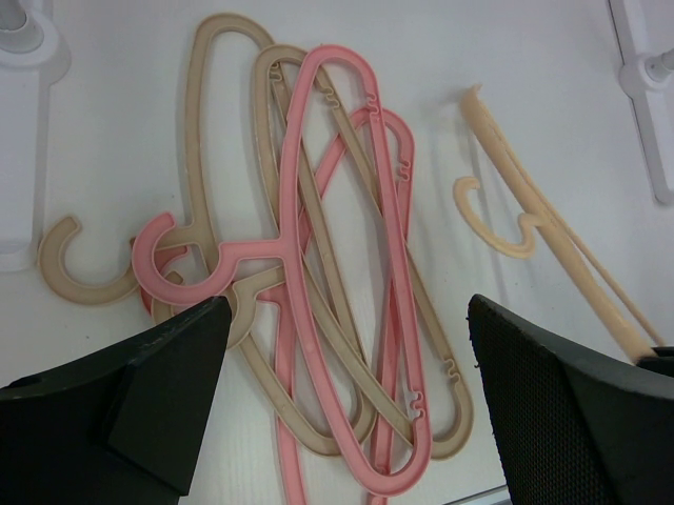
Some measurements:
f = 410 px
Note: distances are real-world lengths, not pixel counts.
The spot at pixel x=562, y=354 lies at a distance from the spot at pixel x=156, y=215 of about 33 centimetres.
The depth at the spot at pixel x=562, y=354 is 9 centimetres.
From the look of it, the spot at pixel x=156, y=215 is 35 centimetres from the camera.
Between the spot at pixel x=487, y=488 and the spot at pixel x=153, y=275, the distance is 36 centimetres.
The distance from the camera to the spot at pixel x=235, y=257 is 34 centimetres.
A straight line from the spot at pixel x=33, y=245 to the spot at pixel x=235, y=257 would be 15 centimetres long.
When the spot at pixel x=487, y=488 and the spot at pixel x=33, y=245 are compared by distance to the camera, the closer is the spot at pixel x=33, y=245.
